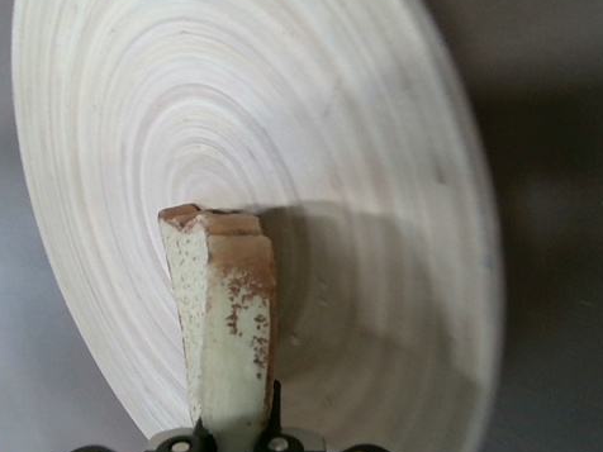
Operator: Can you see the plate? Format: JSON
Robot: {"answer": true}
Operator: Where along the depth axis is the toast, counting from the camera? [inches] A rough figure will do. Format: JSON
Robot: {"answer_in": 5}
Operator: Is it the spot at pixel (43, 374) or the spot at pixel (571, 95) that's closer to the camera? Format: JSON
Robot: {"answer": "spot at pixel (571, 95)"}
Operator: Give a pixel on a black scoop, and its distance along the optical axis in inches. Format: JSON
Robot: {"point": null, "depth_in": null}
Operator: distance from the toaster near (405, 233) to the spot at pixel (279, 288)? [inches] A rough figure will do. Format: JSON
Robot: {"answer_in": null}
